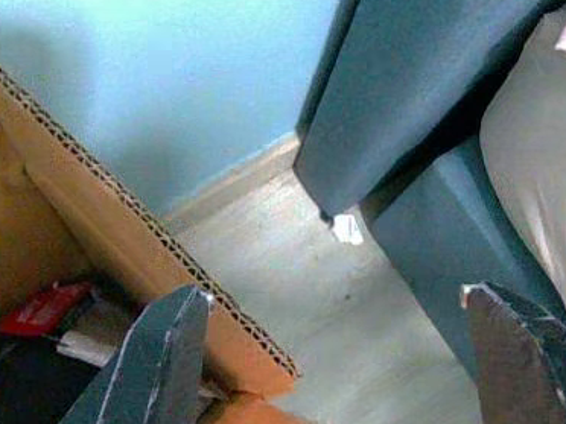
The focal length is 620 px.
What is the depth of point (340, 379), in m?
0.718
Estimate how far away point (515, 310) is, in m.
0.095
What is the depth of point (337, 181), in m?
0.693
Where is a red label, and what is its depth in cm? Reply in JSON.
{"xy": [41, 313], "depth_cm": 53.7}
